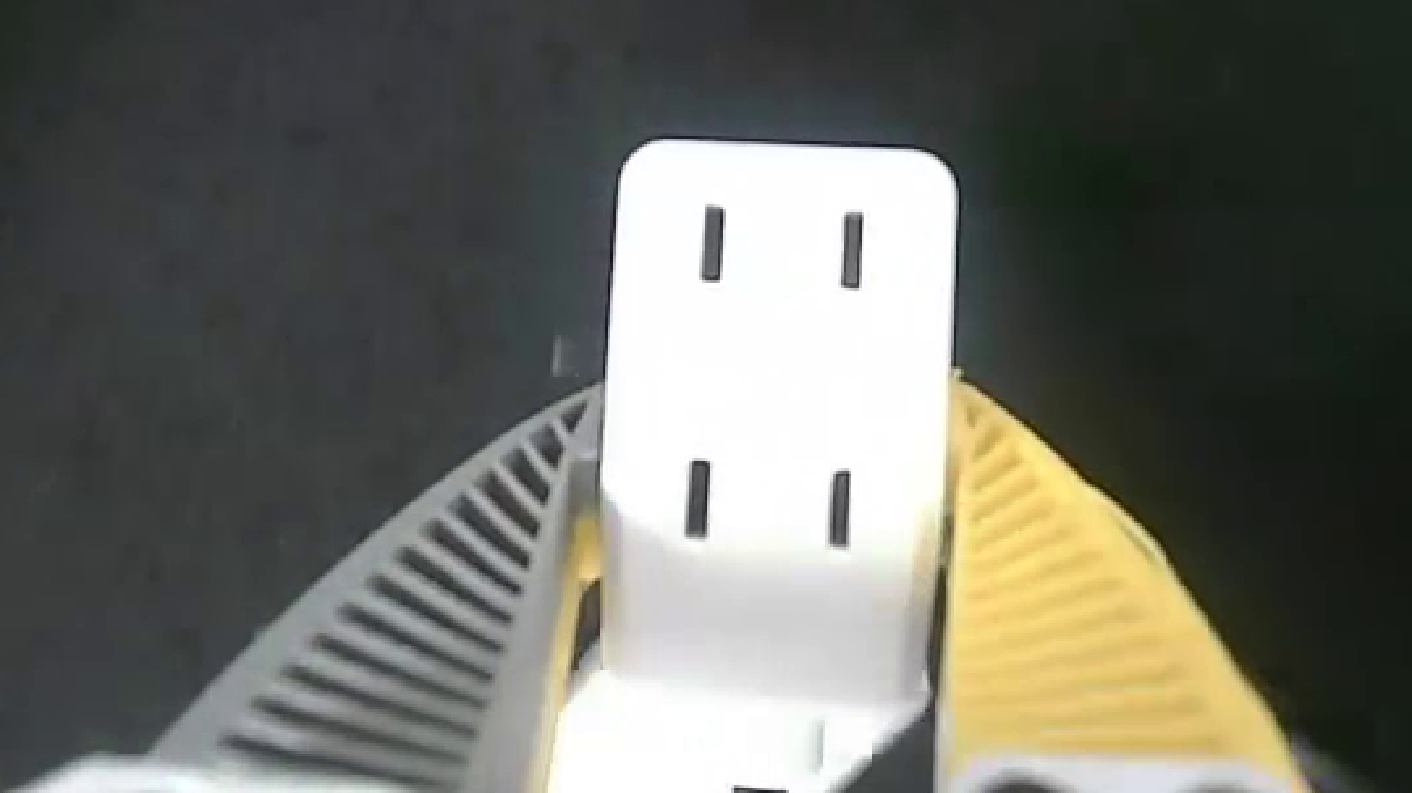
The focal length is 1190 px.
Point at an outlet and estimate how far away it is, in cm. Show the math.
Position in the image: (784, 276)
Opposite edges: (760, 697), (789, 148)
Apparent size = √((789 - 760)² + (697 - 148)²) = 550 px
True size ≈ 5.0 cm
Depth = focal length × true size / apparent size = 1190 × 5.0 / 550 = 10.8 cm
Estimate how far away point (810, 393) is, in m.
0.107
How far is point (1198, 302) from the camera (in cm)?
14.1
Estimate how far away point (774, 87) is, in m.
0.139
